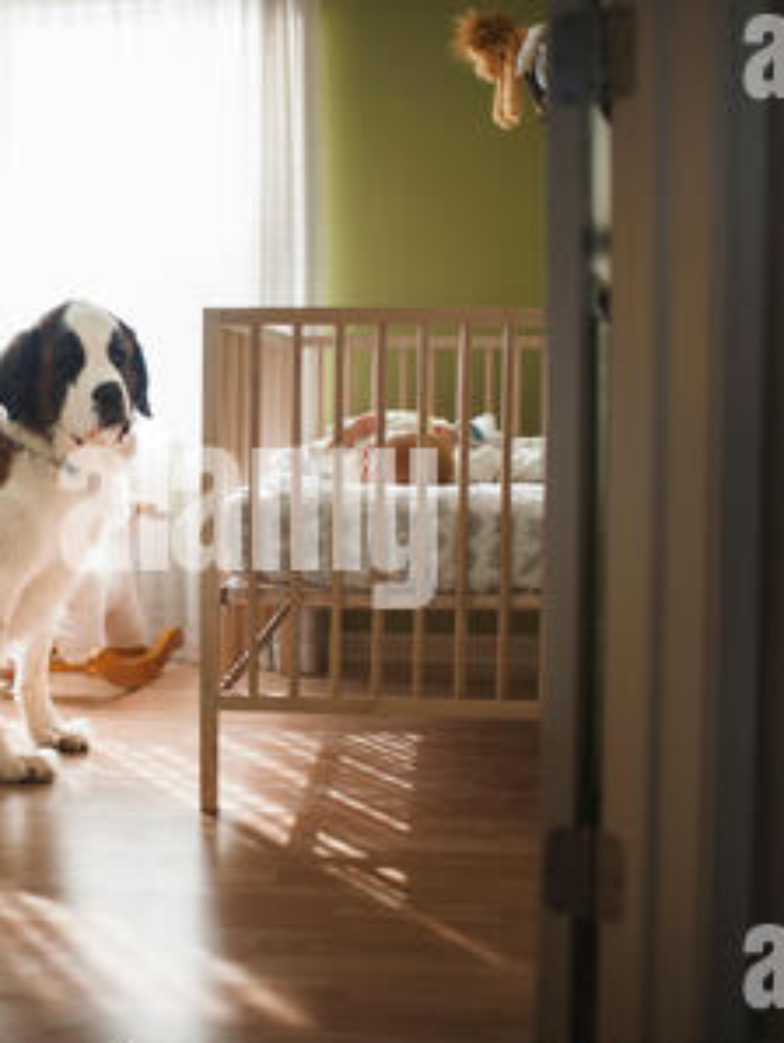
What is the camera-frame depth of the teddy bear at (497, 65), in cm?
339.8
